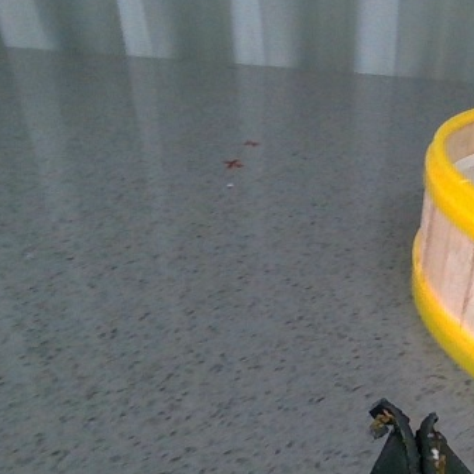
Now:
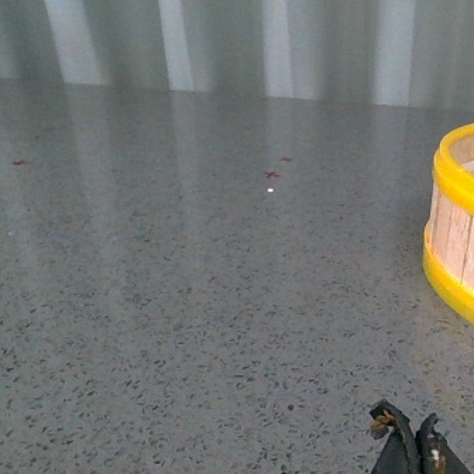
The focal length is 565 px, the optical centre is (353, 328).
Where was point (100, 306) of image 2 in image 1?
out of view
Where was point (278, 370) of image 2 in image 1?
[218, 463]
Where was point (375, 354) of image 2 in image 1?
[350, 432]
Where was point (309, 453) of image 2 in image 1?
out of view
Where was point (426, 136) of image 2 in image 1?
[415, 112]
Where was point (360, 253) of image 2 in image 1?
[334, 272]
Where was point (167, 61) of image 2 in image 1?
[122, 23]
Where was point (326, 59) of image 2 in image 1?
[302, 22]
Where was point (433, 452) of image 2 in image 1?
on the gripper
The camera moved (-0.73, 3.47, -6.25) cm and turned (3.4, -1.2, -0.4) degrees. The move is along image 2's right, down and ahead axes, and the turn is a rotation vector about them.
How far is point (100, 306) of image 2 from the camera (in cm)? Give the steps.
In image 1: out of view, so can't triangulate
Estimated depth ≈ 27.5 cm
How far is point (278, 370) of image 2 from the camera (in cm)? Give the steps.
In image 1: (218, 463)
Lens distortion: small
Corrected for the turn = (218, 463) rotated by (-3.4, 1.2, 0.4) degrees = (227, 497)
Disparity in y = 497 − 370 = 127 px
Pixels from centre = 497 − 328 = 169 px
Depth = (focal length × move down − pixels from centre × move ahead) / disparity = (565 × 3.47 − 169 × (-6.25)) / 127 = (1960.55 − (-1056.25)) / 127 = 3016.8 / 127 = 23.8 cm
